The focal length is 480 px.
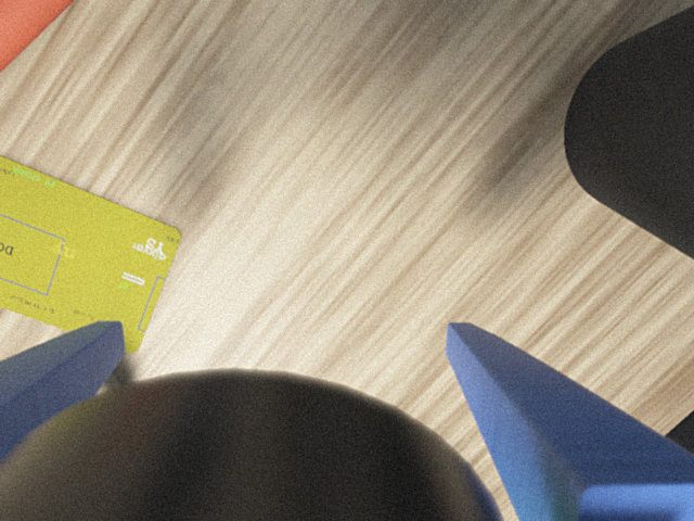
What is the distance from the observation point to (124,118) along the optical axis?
161 mm

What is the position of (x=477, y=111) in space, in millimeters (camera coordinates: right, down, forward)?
(46, -52, 168)

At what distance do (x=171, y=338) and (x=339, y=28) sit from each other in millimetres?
128

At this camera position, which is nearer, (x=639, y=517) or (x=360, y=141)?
(x=639, y=517)

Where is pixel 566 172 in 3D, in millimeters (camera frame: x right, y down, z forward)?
(81, -32, 176)

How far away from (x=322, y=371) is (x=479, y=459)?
8.2 centimetres

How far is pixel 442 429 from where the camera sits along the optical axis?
205 mm

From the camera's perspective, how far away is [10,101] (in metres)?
0.157

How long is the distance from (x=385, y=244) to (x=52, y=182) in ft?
0.389

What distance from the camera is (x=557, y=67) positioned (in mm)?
165

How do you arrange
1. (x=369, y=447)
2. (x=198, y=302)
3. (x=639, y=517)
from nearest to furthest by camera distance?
(x=369, y=447) < (x=639, y=517) < (x=198, y=302)

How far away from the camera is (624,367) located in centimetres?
20.1

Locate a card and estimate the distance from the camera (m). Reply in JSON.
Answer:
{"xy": [78, 255], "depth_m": 0.173}

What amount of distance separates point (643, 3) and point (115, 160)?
0.613 ft

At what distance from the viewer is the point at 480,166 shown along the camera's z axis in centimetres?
17.3

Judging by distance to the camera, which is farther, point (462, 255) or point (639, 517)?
point (462, 255)

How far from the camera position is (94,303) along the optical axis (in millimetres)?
178

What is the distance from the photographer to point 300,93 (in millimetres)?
162
